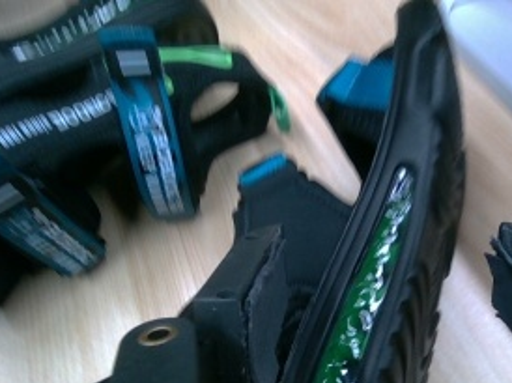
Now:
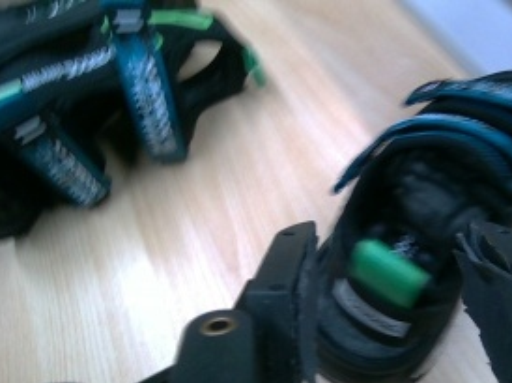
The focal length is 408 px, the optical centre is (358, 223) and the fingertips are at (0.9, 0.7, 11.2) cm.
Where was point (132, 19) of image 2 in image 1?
[136, 61]
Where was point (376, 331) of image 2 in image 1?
out of view
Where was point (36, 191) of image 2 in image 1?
[13, 258]
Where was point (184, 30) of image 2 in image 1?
[199, 69]
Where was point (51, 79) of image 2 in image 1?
[32, 134]
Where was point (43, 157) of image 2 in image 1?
[20, 228]
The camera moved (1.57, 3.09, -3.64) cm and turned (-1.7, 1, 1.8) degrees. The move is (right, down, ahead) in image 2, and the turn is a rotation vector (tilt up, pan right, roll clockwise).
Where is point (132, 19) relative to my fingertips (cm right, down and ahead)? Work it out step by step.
Same point in image 1: (136, 61)
Lens distortion: small
Without the rotation = (136, 61) rotated by (1.7, -1, -1.8) degrees = (119, 52)
Parallax in y = 52 − 19 = 33 px
Pixels from centre = 52 − 223 = -171 px
Depth = (focal length × move down − pixels from centre × move ahead) ÷ parallax = (408 × 3.09 − (-171) × (-3.64)) ÷ 33 = (1260.72 − 622.44) ÷ 33 = 638.28 ÷ 33 = 19.3 cm
Right of the camera ≈ -10.8 cm
Down from the camera ≈ -9.8 cm
From the fingertips = (right, down, depth) − fingertips = (-10.8, -9.8, 19.3) − (0.9, 0.7, 11.2) = (-11.7, -10.5, 8.1) cm
Is that point where the fingertips would close? no
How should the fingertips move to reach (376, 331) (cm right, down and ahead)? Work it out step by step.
Same point in image 1: out of view, so can't triangulate
Estimated depth ≈ 16.1 cm
Right of the camera = (x − centre x) × depth ÷ focal length = (376 − 358) × 16.1 ÷ 408 = 0.7 cm
Down from the camera = (y − centre y) × depth ÷ focal length = (331 − 223) × 16.1 ÷ 408 = 4.3 cm
From the fingertips = (right, down, depth) − fingertips = (0.7, 4.3, 16.1) − (0.9, 0.7, 11.2) = (-0.2, 3.6, 4.9) cm
Is that point where the fingertips would close? no
